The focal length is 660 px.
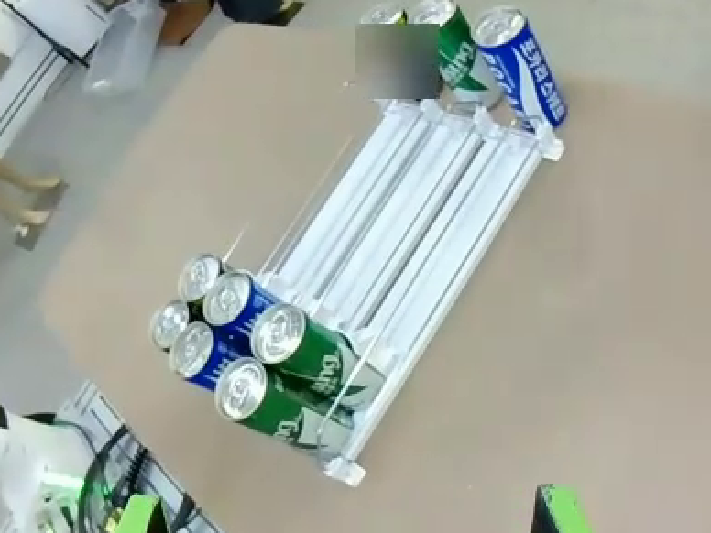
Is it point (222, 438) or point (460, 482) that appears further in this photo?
point (222, 438)

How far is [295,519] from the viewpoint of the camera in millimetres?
594

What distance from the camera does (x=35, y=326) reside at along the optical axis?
2731mm

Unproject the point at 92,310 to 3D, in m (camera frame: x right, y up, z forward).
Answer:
(-0.386, -0.062, 0.930)

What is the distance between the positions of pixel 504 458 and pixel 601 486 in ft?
0.279

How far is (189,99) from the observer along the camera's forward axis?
1.052m

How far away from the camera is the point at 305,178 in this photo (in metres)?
0.802

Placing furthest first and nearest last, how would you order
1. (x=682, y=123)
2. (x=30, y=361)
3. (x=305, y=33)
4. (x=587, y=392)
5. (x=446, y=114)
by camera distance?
(x=30, y=361), (x=305, y=33), (x=446, y=114), (x=682, y=123), (x=587, y=392)

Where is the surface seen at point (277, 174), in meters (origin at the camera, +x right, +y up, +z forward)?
(-0.098, 0.116, 0.836)

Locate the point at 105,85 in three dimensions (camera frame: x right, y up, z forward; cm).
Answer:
(-129.1, 94.4, 321.6)

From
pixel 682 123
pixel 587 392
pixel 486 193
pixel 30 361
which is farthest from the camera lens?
pixel 30 361

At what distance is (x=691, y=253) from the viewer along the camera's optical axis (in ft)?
1.667

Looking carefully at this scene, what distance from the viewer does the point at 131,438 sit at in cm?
96.7

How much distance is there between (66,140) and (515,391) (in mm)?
3495

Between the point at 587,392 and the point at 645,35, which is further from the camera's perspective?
the point at 645,35

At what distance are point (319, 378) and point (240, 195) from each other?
39.3 cm

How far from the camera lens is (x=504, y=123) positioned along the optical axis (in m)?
0.675

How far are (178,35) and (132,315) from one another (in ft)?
8.843

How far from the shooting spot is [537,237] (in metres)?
0.595

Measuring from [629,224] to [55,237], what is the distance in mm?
2970

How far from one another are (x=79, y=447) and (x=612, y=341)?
0.834 m

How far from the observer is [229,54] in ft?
3.471
